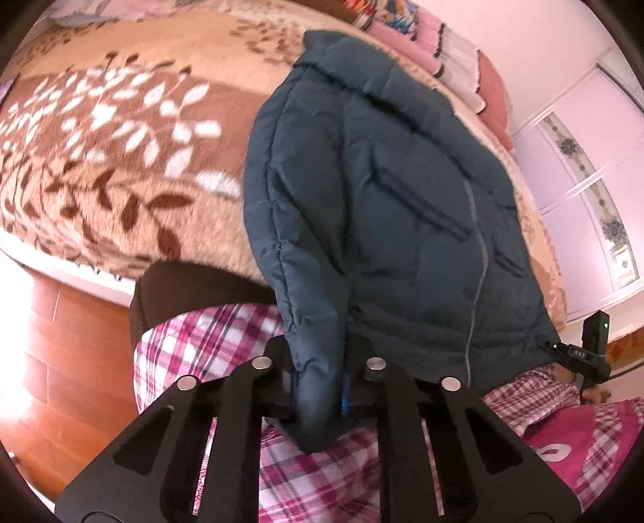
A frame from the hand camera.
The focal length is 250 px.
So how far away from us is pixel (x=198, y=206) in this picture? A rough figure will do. 14 cm
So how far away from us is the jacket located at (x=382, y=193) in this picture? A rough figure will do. 18 cm
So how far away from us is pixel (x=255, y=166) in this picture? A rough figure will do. 13 cm
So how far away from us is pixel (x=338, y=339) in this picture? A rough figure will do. 9 cm
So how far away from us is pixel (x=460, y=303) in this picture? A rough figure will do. 19 cm
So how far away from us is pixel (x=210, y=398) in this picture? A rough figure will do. 7 cm
